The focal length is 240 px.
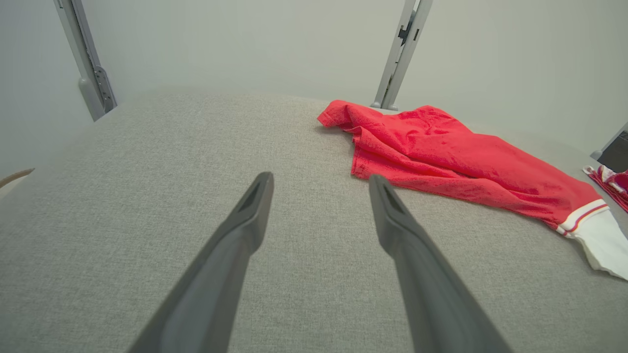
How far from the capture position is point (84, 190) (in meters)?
0.245

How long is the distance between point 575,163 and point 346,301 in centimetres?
62.6

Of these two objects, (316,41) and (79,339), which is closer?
(79,339)

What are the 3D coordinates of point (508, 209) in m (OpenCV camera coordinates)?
(0.260, 0.054, 0.311)

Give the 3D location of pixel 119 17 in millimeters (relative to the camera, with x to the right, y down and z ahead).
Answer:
(-598, -467, 702)

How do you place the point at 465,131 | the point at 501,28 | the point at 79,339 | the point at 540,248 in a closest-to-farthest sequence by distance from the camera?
1. the point at 79,339
2. the point at 540,248
3. the point at 465,131
4. the point at 501,28

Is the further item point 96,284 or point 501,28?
point 501,28

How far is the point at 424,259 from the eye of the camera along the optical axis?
67 millimetres

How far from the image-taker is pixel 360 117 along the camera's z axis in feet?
1.189

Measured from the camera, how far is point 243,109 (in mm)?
419

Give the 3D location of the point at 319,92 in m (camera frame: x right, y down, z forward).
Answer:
(0.021, -0.282, 0.878)

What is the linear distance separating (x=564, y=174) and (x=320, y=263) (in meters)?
0.418

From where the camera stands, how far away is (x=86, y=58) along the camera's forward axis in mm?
692

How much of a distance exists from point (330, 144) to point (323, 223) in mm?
145

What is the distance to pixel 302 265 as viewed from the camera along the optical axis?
0.223m

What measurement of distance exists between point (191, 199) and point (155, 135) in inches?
5.61

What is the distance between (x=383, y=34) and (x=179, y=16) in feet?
2.106

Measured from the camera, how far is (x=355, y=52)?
2.619ft

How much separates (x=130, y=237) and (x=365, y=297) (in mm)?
223

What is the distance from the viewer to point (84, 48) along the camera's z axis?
2.207 feet

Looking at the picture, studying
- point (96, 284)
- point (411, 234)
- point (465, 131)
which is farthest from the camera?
point (465, 131)

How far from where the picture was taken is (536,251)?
27.6 centimetres

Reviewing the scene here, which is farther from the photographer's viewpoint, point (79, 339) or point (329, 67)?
point (329, 67)
